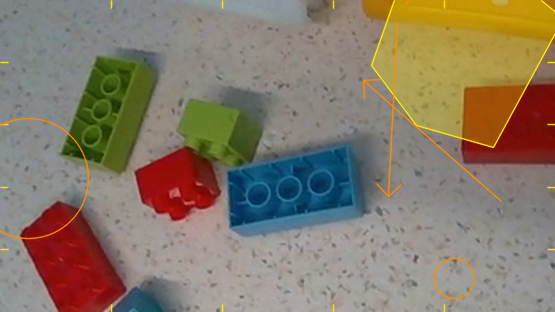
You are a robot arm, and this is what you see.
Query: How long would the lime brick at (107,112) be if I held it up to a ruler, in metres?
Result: 0.064 m
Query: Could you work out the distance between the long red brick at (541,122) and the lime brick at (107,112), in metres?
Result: 0.234 m
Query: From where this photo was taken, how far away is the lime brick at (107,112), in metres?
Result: 0.365 m
